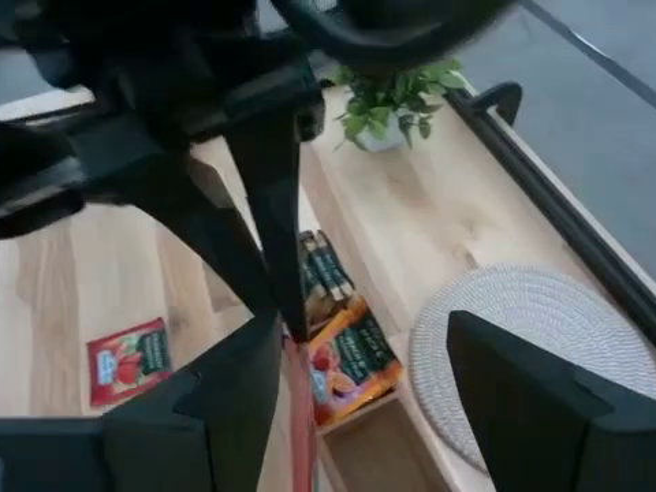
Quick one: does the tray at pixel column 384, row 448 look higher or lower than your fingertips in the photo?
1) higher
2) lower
2
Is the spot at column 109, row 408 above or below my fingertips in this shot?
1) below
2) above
1
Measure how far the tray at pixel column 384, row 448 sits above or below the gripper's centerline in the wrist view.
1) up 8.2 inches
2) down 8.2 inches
2
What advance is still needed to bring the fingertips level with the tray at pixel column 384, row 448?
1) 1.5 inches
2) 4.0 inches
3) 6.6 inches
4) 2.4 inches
3
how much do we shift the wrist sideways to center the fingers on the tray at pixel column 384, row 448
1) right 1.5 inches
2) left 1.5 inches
1
